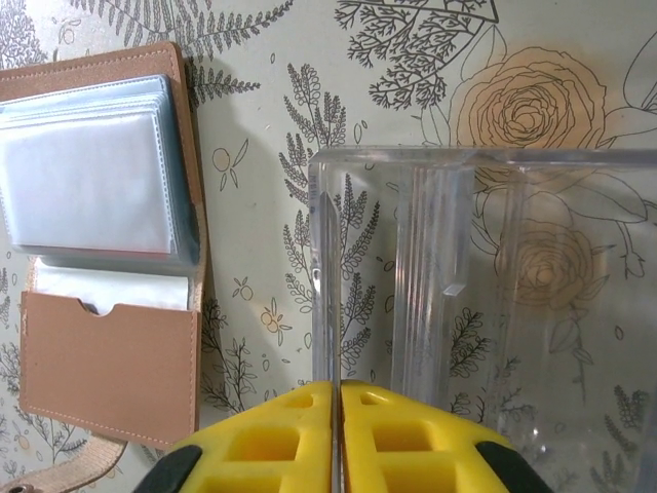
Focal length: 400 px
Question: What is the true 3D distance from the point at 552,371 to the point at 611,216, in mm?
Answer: 50 millimeters.

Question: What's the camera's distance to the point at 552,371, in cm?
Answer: 12.4 centimeters.

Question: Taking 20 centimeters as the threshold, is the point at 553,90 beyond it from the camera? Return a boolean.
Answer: False

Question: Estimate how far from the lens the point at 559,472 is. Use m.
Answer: 0.129 meters.

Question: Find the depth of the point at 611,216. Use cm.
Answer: 11.0 centimeters.

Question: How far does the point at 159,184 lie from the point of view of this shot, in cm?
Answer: 14.6 centimeters.

